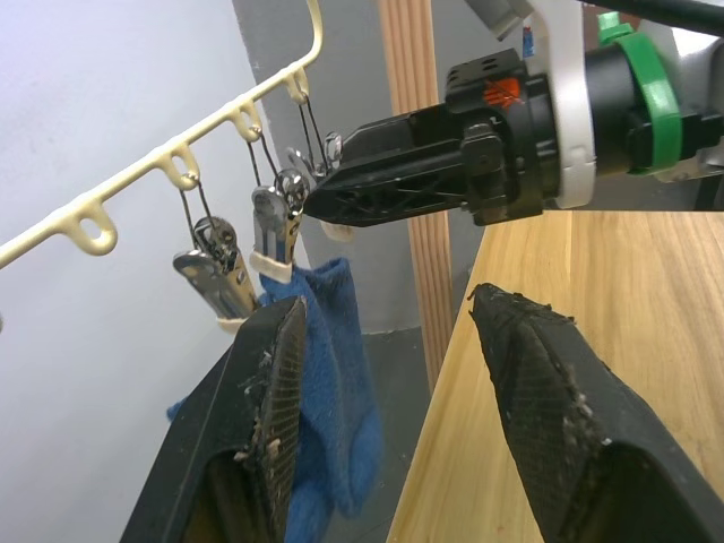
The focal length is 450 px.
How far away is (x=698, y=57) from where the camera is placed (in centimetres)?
13.6

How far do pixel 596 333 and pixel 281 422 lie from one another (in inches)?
14.46

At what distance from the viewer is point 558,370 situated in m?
0.067

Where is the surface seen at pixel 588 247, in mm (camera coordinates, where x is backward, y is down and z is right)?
(-468, -26, 239)

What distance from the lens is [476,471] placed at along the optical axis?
0.946 ft

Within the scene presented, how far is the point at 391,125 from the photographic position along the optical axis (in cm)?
19.0

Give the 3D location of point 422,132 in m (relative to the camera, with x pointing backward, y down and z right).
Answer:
(-0.186, -0.058, 0.025)

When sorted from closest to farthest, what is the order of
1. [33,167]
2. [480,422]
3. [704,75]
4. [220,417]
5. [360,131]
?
[220,417], [704,75], [360,131], [480,422], [33,167]

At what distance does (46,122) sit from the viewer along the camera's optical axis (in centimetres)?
60.6

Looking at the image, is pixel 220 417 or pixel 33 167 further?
pixel 33 167

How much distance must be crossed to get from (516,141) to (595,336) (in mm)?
280

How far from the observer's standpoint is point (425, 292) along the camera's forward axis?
0.546m

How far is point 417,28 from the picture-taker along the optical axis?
41.7 centimetres

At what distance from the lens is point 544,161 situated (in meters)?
0.151

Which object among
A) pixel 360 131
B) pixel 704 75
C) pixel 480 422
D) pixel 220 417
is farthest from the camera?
pixel 480 422

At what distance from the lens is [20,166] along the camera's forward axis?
0.577m

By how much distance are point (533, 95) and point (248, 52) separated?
39.69 inches

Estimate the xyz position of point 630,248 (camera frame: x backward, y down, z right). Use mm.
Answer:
(-454, -24, 275)

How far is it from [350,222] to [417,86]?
315 mm

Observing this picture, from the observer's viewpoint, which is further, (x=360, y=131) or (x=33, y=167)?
(x=33, y=167)

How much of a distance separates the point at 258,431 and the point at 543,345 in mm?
46

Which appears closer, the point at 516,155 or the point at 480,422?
the point at 516,155
